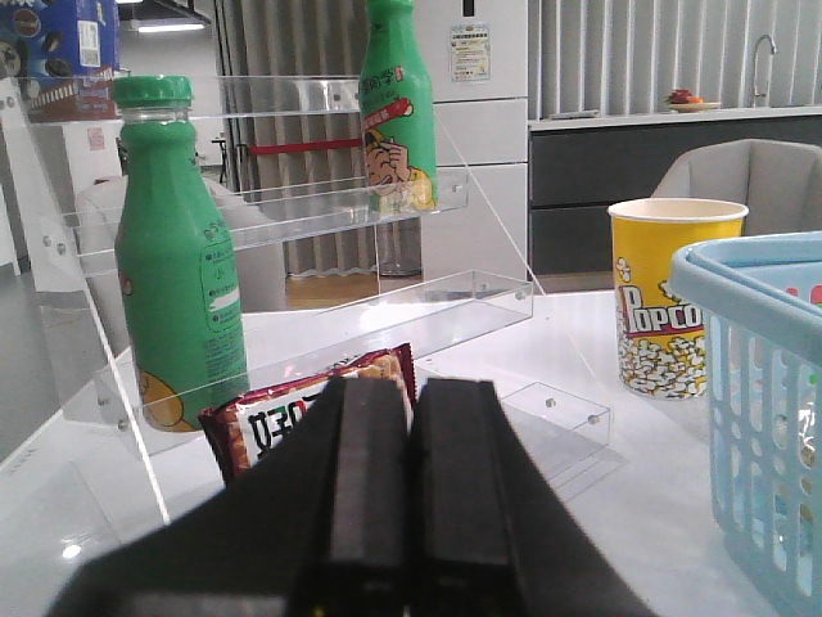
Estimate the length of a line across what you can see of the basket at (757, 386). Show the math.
Real size ~ 20.3 cm
Edge pixels: (743, 238), (743, 572)
Size in pixels = 572 - 238 = 334 px
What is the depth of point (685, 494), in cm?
46.2
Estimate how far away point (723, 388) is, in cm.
37.3
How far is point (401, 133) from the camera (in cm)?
53.6
